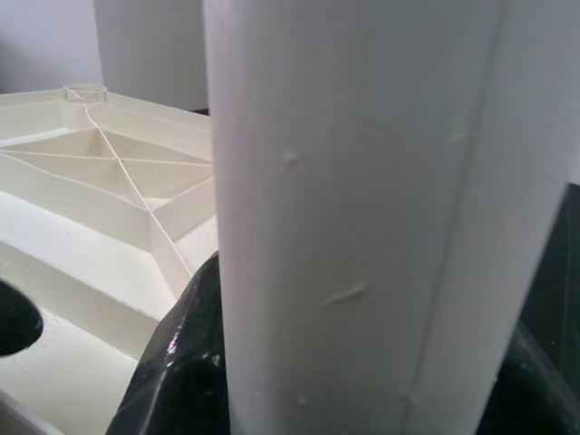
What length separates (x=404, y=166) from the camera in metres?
0.046

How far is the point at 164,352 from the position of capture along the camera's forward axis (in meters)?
0.058

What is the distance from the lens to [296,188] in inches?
1.97

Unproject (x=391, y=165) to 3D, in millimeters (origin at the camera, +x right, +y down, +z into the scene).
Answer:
(12, -6, 46)

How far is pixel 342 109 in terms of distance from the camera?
4.5 centimetres

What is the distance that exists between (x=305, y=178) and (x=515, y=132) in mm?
27

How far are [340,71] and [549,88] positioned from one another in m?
0.026

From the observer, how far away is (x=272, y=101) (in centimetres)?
4.8

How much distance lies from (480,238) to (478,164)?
0.036ft

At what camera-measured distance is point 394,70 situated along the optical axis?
4.3 centimetres

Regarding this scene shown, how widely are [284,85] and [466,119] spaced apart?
0.023m

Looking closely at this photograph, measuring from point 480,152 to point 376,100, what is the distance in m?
0.015

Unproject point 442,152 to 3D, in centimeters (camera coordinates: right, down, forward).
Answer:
(1.9, -0.8, 4.5)

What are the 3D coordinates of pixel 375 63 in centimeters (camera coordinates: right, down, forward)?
(1.0, -1.8, 4.3)

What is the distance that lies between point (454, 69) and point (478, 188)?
0.015 metres

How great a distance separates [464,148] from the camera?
45mm

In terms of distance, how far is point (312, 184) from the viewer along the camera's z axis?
0.161ft

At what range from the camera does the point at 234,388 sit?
0.191 feet
